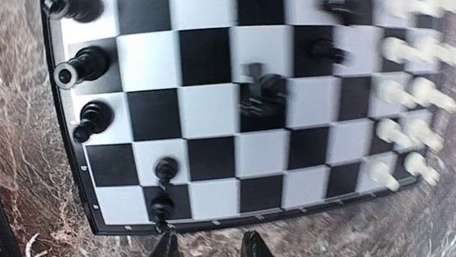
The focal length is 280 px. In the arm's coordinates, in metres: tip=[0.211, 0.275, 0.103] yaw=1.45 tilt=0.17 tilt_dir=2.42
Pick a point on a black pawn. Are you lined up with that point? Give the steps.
Black pawn: at (96, 113)
Spot straight below the gripper: (197, 148)
Gap right in the image ~ -0.056 m
Gap up in the image ~ 0.027 m
Image right, in the arm's axes = (cos(yaw), sin(yaw)) = (cos(1.45), sin(1.45)) = (0.121, 0.993)
Image up, in the arm's axes = (-sin(yaw), cos(yaw)) = (-0.993, 0.121)
Move = gap right * image right + gap up * image up = -0.056 * (0.121, 0.993) + 0.027 * (-0.993, 0.121) = (-0.034, -0.052) m
Goal = tip + move = (0.211, 0.275) + (-0.034, -0.052) = (0.177, 0.223) m
Distance to move = sqrt((-0.034)**2 + (-0.052)**2) = 0.062 m
Lined up (within 0.02 m)? 0.062 >= 0.02, so no
